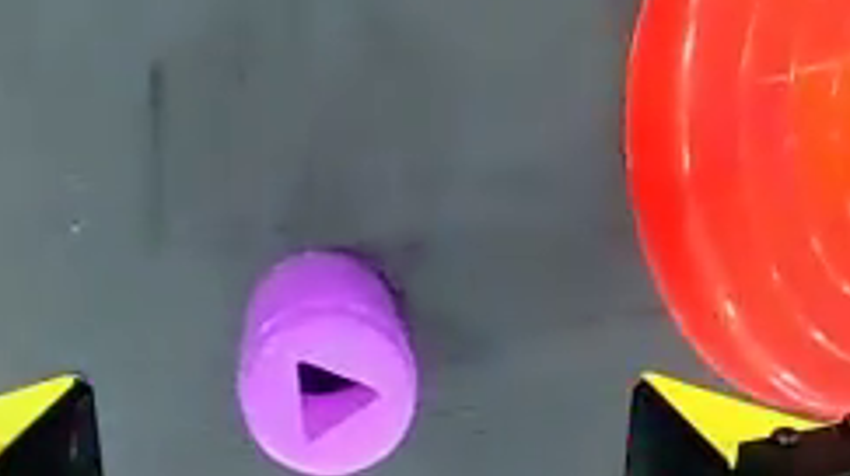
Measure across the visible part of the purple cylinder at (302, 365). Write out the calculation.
Actual size: about 2.9 cm
Edges: (239, 365), (418, 365)
Size in pixels = 418 - 239 = 179 px
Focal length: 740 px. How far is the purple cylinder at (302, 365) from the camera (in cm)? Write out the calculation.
Distance from the camera = focal length * actual size / size in pixels = 740 * 2.9 / 179 = 12.0 cm
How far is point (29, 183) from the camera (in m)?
0.17
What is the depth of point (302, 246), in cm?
17.0
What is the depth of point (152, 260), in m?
0.17
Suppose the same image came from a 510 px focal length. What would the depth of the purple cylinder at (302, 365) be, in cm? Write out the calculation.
Distance from the camera = focal length * actual size / size in pixels = 510 * 2.9 / 179 = 8.3 cm
